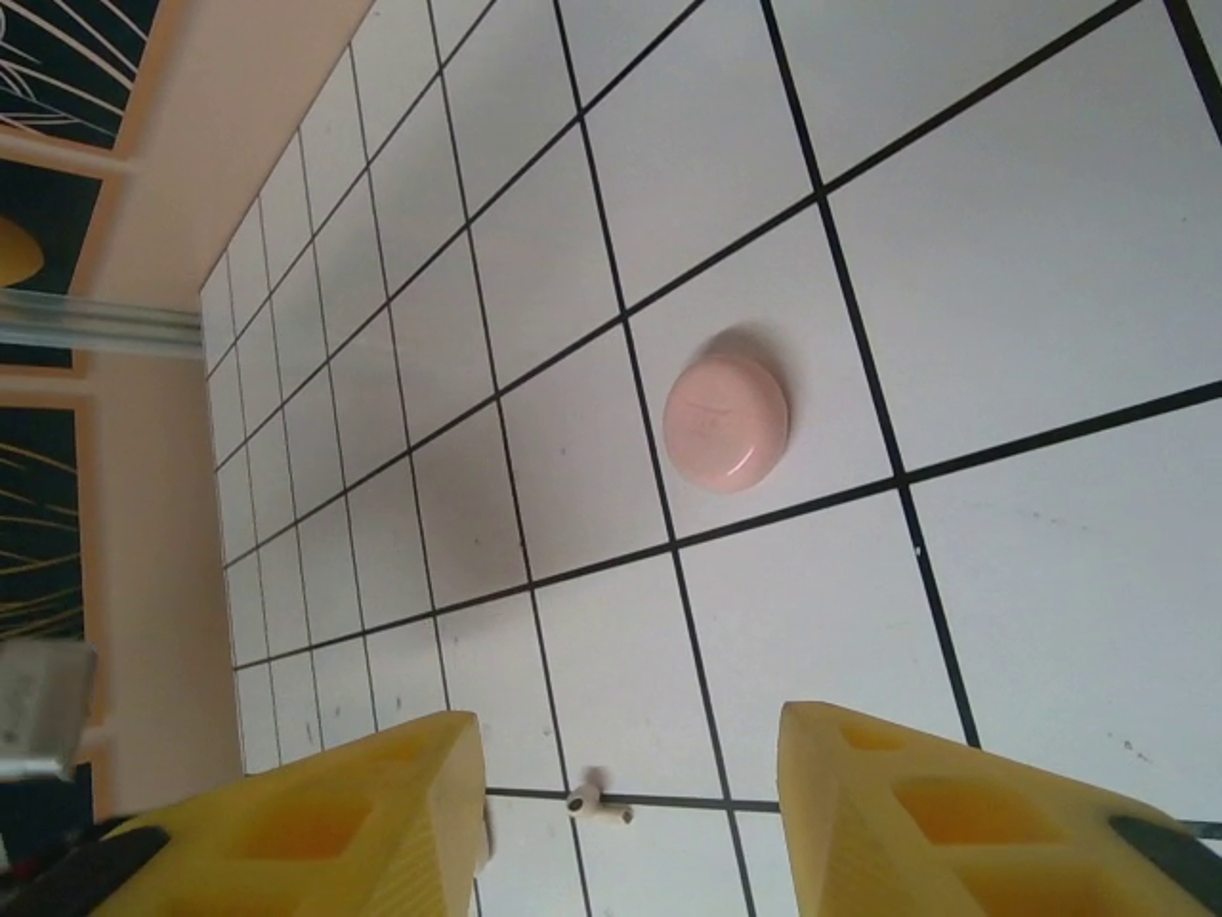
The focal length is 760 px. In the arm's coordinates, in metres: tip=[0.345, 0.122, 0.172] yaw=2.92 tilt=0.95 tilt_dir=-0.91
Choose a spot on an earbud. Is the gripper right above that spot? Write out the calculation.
Earbud: at (596, 809)
Spot straight below the gripper: (1068, 618)
Gap right in the picture ≈ -0.193 m
Gap up in the picture ≈ -0.097 m
Picture right, in the arm's axes = (cos(yaw), sin(yaw)) = (cos(2.92), sin(2.92)) = (-0.976, 0.220)
Picture up, in the arm's axes = (-sin(yaw), cos(yaw)) = (-0.220, -0.976)
Move = gap right * picture right + gap up * picture up = -0.193 * (-0.976, 0.220) + (-0.097) * (-0.220, -0.976) = (0.210, 0.052) m
Target = tip + move = (0.345, 0.122) + (0.210, 0.052) = (0.555, 0.174) m
Length of the move = sqrt(0.210^2 + 0.052^2) = 0.216 m
Lined up (within 0.02 m)? 0.216 >= 0.02, so no
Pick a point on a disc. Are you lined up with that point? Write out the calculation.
Disc: at (724, 423)
Spot straight below the gripper: (1068, 618)
Gap right in the picture ≈ -0.095 m
Gap up in the picture ≈ 0.063 m
Picture right, in the arm's axes = (cos(yaw), sin(yaw)) = (cos(2.92), sin(2.92)) = (-0.976, 0.220)
Picture up, in the arm's axes = (-sin(yaw), cos(yaw)) = (-0.220, -0.976)
Move = gap right * picture right + gap up * picture up = -0.095 * (-0.976, 0.220) + 0.063 * (-0.220, -0.976) = (0.079, -0.082) m
Target = tip + move = (0.345, 0.122) + (0.079, -0.082) = (0.424, 0.040) m
Length of the move = sqrt(0.079^2 + (-0.082)^2) = 0.114 m
Lined up (within 0.02 m)? 0.114 >= 0.02, so no
